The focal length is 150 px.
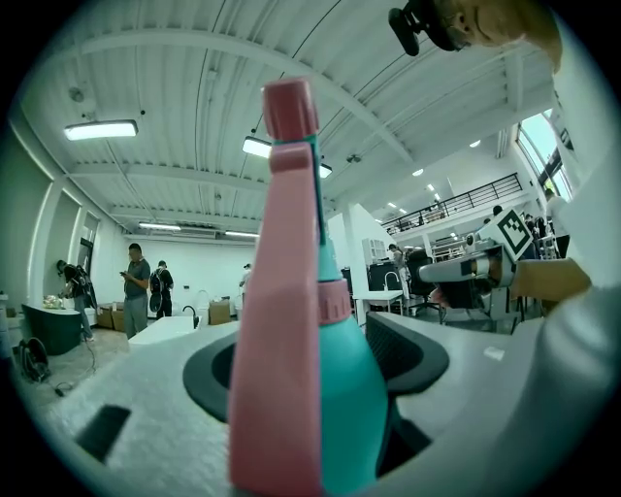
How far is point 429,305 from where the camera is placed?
6.936 ft

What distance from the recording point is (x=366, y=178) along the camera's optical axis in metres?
2.640

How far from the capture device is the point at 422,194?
581.9 cm

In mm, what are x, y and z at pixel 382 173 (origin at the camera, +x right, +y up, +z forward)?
(1249, 1333, 2356)

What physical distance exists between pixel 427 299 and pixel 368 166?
2659 mm

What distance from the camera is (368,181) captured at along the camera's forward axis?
2.635 m

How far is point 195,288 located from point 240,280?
151.9 centimetres

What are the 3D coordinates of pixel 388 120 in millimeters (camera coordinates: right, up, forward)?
(874, 1475, 1288)

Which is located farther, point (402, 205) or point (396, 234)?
point (396, 234)

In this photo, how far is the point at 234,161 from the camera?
1.910 metres

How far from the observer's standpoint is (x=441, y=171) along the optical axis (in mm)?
4140

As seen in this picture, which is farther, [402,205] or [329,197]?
[402,205]

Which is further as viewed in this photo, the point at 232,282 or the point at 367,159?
the point at 232,282

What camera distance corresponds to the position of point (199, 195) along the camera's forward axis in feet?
8.266

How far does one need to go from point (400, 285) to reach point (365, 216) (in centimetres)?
288.5

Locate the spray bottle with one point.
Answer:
[320, 341]

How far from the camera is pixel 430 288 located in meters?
2.133

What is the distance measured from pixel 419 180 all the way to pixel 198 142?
21.467 ft
